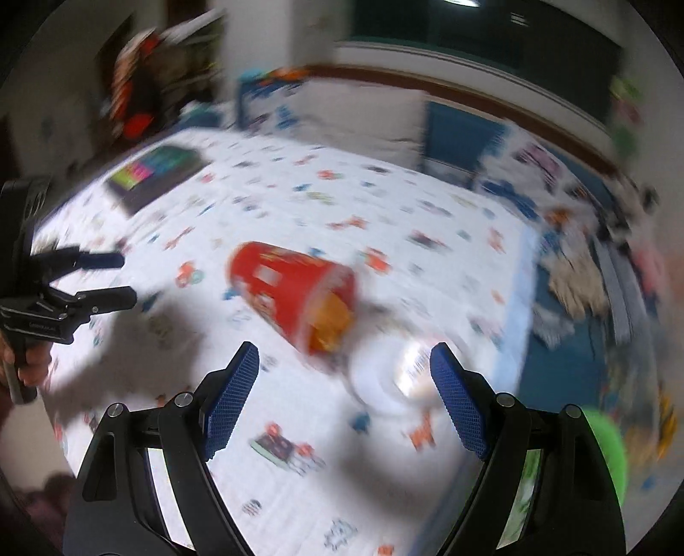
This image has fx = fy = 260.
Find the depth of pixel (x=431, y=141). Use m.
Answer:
I'd estimate 1.016 meters.
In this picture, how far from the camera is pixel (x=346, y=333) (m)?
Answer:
Roughly 0.238 meters.
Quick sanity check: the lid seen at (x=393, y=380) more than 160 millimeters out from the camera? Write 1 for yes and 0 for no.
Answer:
1
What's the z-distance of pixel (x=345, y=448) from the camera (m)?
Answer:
Somewhere near 0.170 meters.
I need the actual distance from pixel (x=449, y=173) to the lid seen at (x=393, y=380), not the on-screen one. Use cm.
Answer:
Around 108.6 centimeters.
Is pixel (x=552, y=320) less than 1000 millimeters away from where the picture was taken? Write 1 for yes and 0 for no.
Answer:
1
